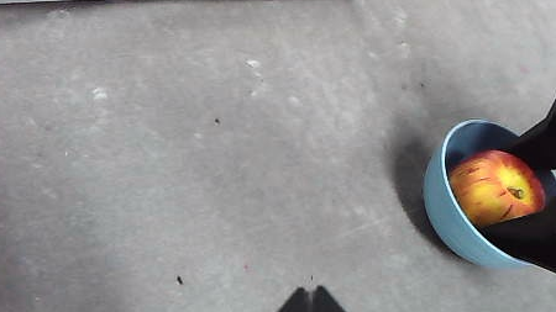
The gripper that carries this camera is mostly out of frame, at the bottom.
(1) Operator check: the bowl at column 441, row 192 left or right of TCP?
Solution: right
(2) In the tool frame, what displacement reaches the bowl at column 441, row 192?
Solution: 9.3 cm to the right, 8.9 cm down, 26.9 cm forward
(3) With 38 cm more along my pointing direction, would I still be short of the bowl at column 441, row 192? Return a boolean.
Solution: false
